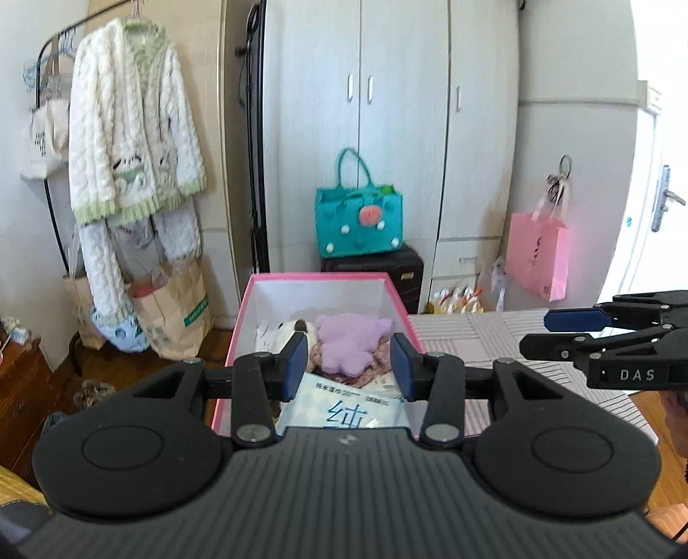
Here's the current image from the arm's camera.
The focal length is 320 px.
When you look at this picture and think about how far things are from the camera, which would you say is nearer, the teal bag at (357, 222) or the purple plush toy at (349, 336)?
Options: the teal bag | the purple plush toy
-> the purple plush toy
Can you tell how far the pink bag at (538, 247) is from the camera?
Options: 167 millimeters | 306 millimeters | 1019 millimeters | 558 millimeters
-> 1019 millimeters
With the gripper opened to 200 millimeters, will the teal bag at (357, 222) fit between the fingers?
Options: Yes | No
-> No
